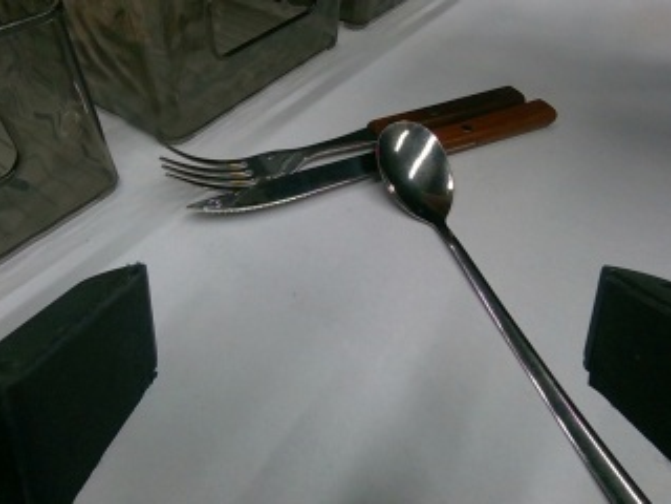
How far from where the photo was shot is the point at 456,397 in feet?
0.500

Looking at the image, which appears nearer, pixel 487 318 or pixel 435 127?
pixel 487 318

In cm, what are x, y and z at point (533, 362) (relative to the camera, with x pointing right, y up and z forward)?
(7.0, -3.9, 16.2)

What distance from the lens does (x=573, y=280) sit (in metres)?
0.189

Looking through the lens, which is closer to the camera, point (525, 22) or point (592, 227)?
point (592, 227)

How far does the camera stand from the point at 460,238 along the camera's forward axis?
7.84 inches

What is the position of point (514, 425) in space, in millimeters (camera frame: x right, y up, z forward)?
(58, -56, 148)

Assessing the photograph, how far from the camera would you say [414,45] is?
0.311m

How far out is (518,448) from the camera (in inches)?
5.65

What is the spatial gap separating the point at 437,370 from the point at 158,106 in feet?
0.549

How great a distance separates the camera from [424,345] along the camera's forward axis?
0.538 ft

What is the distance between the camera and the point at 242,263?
180 millimetres

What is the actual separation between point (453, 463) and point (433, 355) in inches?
1.41

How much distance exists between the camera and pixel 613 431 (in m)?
0.149

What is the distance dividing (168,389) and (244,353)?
26 mm

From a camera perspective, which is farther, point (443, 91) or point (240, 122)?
point (443, 91)

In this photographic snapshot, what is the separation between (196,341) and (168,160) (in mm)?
90

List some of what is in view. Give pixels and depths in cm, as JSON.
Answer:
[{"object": "wooden-handled fork", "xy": [305, 160], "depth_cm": 21.8}, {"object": "long-handled spoon", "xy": [466, 263], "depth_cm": 18.9}]
